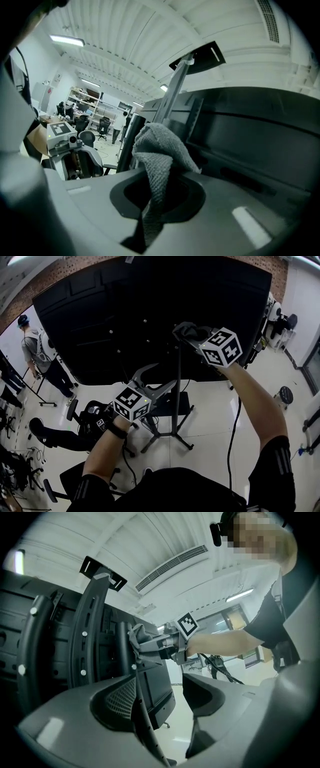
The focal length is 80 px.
The camera sees the point at 161,162 at a depth of 0.08 m.
The z-distance from the camera to the point at 116,148 is 2.91 m.
Of the point at 144,79 and the grey cloth seen at 161,155, the more remote from the camera is the point at 144,79.
The camera depth at the point at 149,98 is 3.81 m.
Compared with the point at 195,77, the point at 121,89 is farther from the lens by 2.46 m.
